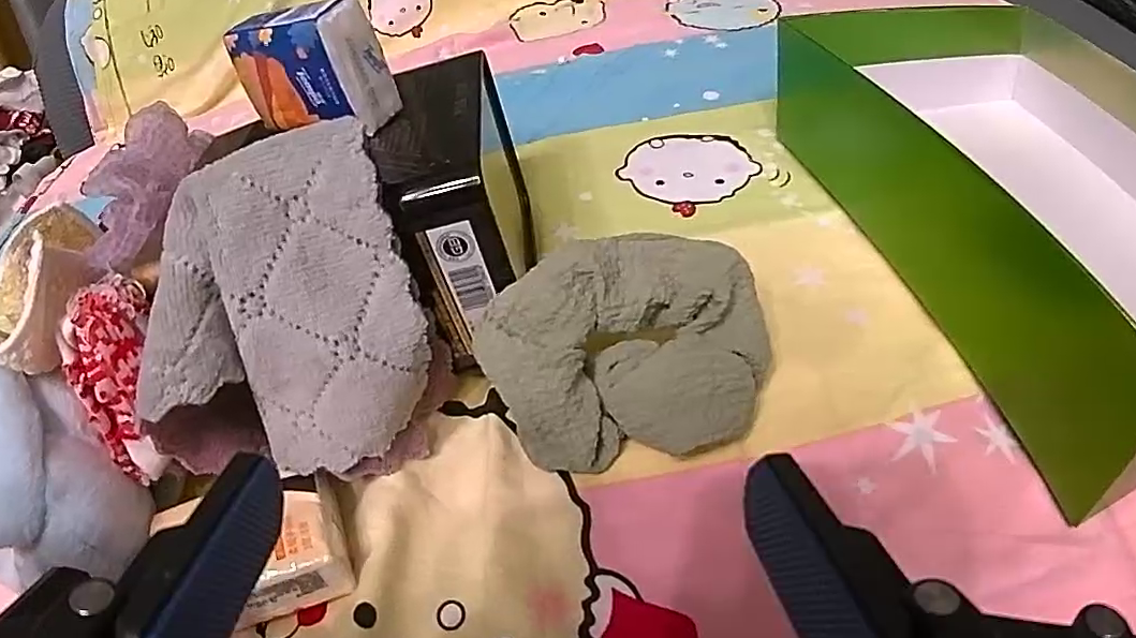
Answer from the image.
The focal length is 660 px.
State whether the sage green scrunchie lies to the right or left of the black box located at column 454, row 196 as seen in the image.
right

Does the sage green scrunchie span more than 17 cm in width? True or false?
false

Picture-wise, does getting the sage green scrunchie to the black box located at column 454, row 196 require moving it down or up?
up

